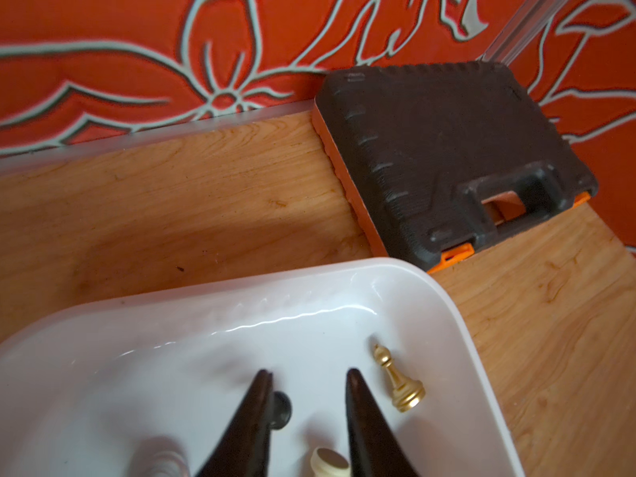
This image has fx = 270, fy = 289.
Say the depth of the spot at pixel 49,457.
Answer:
That's 13.5 cm.
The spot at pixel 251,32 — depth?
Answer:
22.5 cm from the camera.
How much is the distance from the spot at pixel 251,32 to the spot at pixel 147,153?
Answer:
Straight line: 13.2 cm.
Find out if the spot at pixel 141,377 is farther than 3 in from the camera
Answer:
Yep
